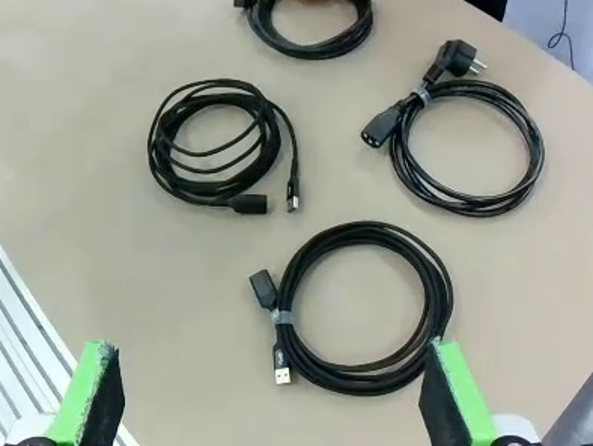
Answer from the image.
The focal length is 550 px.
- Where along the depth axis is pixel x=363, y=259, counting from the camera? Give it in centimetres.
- 48.5cm
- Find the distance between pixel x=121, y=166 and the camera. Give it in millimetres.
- 551mm
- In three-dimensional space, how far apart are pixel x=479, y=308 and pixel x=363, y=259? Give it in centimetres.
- 11.3cm
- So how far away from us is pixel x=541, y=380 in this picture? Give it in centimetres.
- 42.4cm
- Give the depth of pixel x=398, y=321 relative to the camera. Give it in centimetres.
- 45.8cm
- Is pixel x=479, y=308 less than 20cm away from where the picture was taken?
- no
